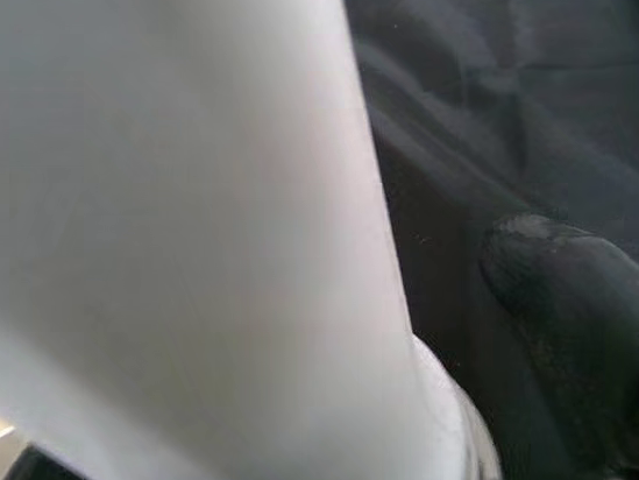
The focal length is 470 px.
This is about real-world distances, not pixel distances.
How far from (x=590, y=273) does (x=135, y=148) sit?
6.6 centimetres

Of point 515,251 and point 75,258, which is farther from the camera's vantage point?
point 515,251

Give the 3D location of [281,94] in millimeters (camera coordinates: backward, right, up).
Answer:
(-53, -4, 16)

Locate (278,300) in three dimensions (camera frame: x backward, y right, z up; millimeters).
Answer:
(-58, -5, -7)

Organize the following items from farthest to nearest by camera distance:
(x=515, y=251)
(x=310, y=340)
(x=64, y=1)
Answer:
(x=515, y=251)
(x=310, y=340)
(x=64, y=1)

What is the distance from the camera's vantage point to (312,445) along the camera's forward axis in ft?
0.24

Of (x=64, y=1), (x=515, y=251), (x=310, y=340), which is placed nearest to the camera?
(x=64, y=1)

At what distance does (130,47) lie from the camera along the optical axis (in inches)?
1.72

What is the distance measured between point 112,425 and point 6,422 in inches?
0.55

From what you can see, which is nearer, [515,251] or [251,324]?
[251,324]

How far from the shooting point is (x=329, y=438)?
0.07 metres

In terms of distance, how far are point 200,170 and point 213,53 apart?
0.01m

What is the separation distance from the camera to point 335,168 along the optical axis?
6.1 cm

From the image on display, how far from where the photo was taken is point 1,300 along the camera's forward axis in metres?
0.05

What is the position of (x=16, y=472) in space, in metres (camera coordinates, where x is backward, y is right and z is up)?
(-0.064, -0.042, -0.032)

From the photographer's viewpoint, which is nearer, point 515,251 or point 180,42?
point 180,42

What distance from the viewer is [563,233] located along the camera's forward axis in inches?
3.25

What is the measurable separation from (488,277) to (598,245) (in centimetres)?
2.5

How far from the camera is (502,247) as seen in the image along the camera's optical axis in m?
0.09

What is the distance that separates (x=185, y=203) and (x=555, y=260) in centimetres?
5.9

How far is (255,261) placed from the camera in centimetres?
5.5

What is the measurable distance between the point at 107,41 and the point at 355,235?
37 mm

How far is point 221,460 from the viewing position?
66 mm
